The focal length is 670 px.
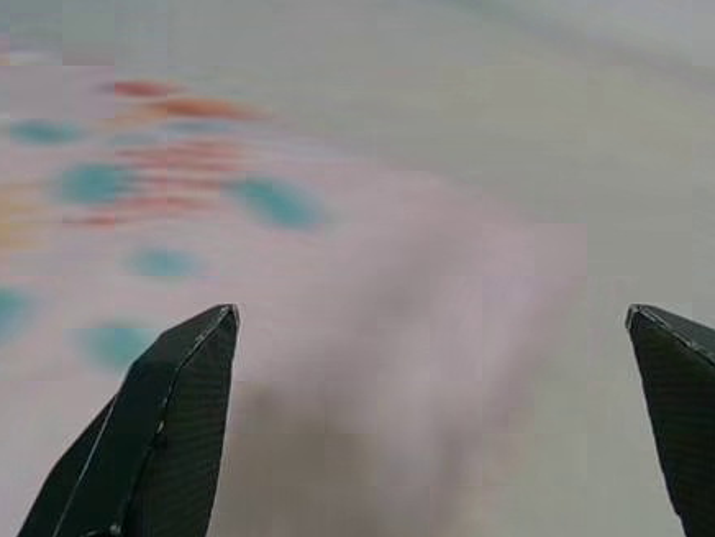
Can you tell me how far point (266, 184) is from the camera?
29.2 centimetres

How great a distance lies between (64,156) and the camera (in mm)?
288

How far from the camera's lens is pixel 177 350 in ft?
0.30

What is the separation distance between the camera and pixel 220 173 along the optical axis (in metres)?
0.29

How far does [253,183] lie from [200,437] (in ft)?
0.69

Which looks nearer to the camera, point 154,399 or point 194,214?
point 154,399

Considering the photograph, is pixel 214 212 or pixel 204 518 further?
pixel 214 212

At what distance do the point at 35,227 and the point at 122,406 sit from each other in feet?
0.66

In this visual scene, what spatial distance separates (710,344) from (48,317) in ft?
0.68

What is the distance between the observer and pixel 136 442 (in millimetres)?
77

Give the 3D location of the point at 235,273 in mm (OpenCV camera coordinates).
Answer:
(-46, 2, 253)

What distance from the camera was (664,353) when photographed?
0.320 feet

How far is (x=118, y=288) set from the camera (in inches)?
9.45

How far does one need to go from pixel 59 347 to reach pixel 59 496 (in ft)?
0.54

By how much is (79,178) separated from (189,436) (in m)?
0.22

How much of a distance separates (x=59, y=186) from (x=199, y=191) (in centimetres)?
5.5

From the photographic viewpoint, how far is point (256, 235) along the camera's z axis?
26.9 cm

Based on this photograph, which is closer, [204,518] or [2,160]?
[204,518]

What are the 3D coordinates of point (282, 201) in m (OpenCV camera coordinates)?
(-0.032, -0.029, 0.287)

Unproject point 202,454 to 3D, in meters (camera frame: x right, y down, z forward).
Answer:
(-0.021, 0.025, 0.093)

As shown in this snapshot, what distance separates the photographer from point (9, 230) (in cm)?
25.4
